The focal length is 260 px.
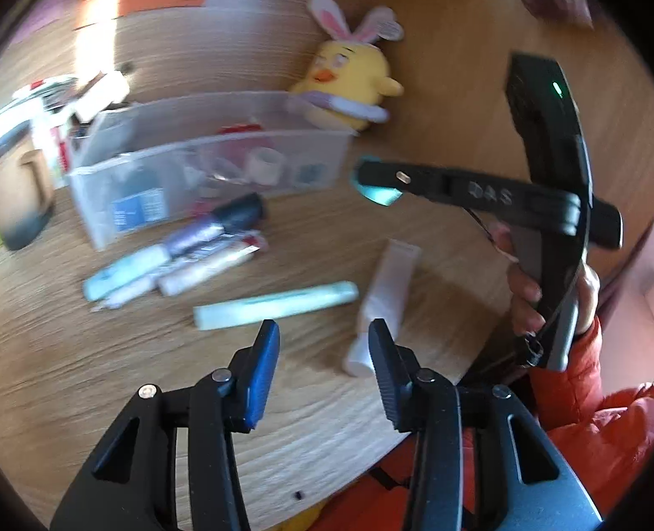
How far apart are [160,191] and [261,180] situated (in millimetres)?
92

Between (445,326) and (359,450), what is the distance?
12.3 centimetres

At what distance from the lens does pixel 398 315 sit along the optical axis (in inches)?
6.99

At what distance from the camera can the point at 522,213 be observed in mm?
91

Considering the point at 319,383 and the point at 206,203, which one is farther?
the point at 206,203

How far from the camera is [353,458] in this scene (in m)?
0.12

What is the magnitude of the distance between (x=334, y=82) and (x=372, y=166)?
10.66 inches

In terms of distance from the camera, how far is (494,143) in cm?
28.6

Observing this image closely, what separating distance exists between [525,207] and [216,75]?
0.45 m

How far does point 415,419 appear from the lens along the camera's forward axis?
0.06 meters

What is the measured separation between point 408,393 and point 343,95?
39.1 cm

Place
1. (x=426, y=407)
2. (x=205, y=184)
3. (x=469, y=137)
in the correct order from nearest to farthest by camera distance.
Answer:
(x=426, y=407)
(x=205, y=184)
(x=469, y=137)

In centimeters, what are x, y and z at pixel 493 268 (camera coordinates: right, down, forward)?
(20.5, 0.4, 26.9)

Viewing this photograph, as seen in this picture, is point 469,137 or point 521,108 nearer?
point 521,108

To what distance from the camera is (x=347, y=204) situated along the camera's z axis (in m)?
0.27

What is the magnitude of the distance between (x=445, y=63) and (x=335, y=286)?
1.292ft

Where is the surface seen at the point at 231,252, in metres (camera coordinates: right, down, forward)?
(-0.068, -0.009, 0.176)

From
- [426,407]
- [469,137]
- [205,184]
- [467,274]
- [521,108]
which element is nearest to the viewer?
[426,407]

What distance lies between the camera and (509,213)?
0.10 meters

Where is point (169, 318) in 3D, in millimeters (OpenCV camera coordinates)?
(-103, 35, 145)

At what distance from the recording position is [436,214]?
0.31 metres

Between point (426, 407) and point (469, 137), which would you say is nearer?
point (426, 407)

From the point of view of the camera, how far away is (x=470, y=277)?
246mm
